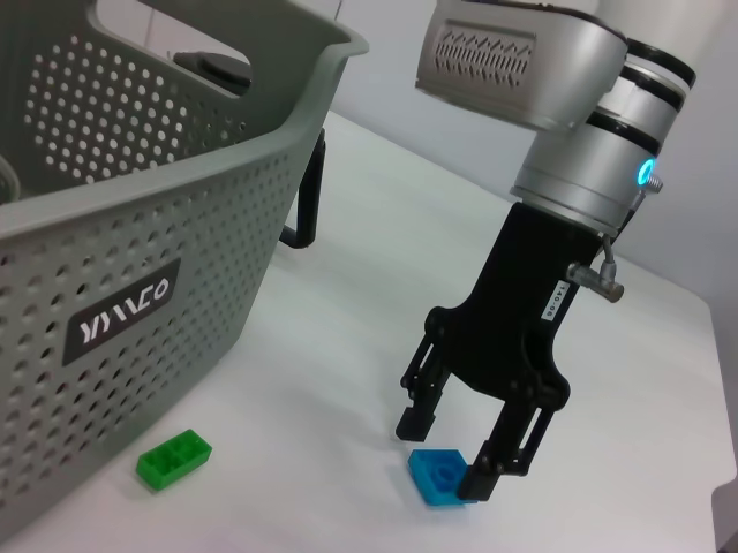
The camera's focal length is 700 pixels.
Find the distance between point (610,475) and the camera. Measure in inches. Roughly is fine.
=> 18 in.
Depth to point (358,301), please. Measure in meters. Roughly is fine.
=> 0.54 m.
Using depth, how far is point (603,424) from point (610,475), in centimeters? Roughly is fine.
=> 6 cm.
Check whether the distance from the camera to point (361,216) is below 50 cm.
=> No.
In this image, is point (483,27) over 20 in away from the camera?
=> No.
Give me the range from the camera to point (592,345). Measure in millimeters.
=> 631 mm.
